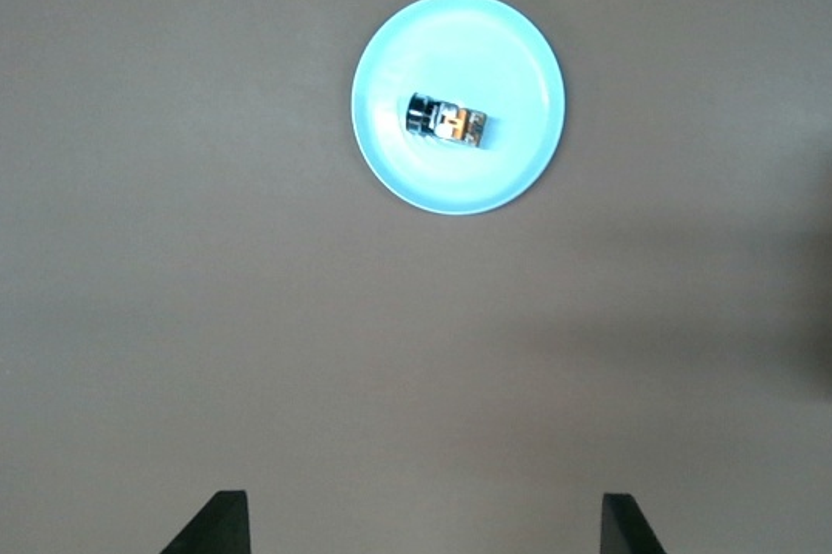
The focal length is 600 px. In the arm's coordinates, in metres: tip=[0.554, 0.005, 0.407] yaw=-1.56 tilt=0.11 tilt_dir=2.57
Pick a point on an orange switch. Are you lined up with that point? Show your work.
Orange switch: pixel (446, 118)
Going straight down, the gripper lands at: (479, 286)
Offset right in the picture ≈ -0.024 m
Offset up in the picture ≈ 0.151 m
Picture right, in the arm's axes = (cos(yaw), sin(yaw)) = (cos(-1.56), sin(-1.56)) = (0.011, -1.000)
Picture up, in the arm's axes = (-sin(yaw), cos(yaw)) = (1.000, 0.011)
Move = offset right × picture right + offset up × picture up = -0.024 × (0.011, -1.000) + 0.151 × (1.000, 0.011) = (0.151, 0.026) m
Goal = tip + move = (0.554, 0.005) + (0.151, 0.026) = (0.705, 0.031) m
Length of the move = √(0.151² + 0.026²) = 0.153 m
Lined up (within 0.02 m)? 0.153 ≥ 0.02, so no
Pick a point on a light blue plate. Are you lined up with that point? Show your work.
Light blue plate: pixel (474, 178)
Going straight down, the gripper lands at: (479, 286)
Offset right in the picture ≈ -0.003 m
Offset up in the picture ≈ 0.101 m
Picture right, in the arm's axes = (cos(yaw), sin(yaw)) = (cos(-1.56), sin(-1.56)) = (0.011, -1.000)
Picture up, in the arm's axes = (-sin(yaw), cos(yaw)) = (1.000, 0.011)
Move = offset right × picture right + offset up × picture up = -0.003 × (0.011, -1.000) + 0.101 × (1.000, 0.011) = (0.101, 0.004) m
Goal = tip + move = (0.554, 0.005) + (0.101, 0.004) = (0.655, 0.009) m
Length of the move = √(0.101² + 0.004²) = 0.101 m
Lined up (within 0.02 m)? 0.101 ≥ 0.02, so no
